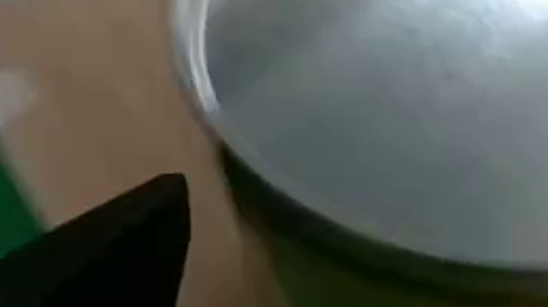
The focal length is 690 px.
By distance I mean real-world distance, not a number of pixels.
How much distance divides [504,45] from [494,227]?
0.090ft

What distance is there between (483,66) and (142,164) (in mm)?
112

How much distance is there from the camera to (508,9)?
91mm

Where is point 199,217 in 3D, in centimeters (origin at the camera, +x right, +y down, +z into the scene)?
(-1.7, 1.5, 17.0)

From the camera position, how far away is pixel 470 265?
0.223 ft

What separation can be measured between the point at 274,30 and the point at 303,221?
0.029m

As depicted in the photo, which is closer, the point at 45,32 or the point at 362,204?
the point at 362,204

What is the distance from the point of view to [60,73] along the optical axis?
0.198m

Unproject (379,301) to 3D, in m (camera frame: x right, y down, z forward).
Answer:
(0.012, 0.017, 0.080)

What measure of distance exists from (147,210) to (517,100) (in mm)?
50

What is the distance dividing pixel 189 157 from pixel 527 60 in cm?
10.9

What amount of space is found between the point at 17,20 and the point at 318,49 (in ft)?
0.484

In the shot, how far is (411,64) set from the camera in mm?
87

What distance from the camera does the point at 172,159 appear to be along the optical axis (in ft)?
0.589

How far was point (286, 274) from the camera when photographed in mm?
91

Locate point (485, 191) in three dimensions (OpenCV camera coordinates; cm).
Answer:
(2.4, 0.4, 7.5)

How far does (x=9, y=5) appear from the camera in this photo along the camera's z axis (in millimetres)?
215

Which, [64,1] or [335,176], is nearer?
[335,176]

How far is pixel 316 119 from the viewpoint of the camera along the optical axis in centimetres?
8.4

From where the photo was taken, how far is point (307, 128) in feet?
0.273

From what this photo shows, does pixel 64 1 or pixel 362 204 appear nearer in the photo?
pixel 362 204
